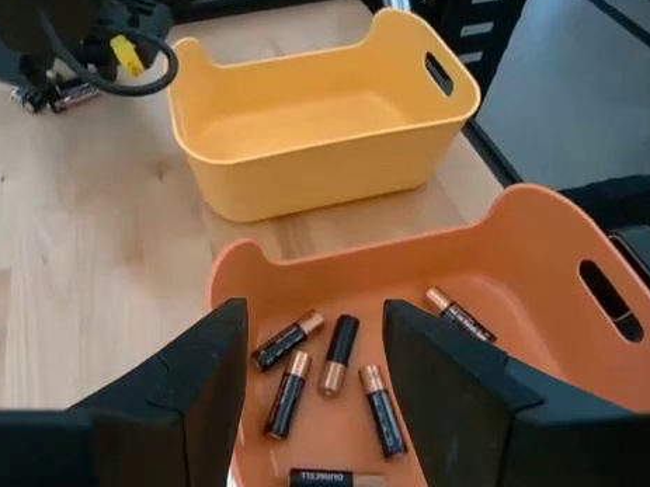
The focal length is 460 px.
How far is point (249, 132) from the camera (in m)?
0.396
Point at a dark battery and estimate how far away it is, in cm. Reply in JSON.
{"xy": [289, 389], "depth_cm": 25.9}
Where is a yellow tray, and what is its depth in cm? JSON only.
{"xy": [315, 129], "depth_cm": 39.9}
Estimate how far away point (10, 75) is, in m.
0.324
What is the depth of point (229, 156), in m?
0.381
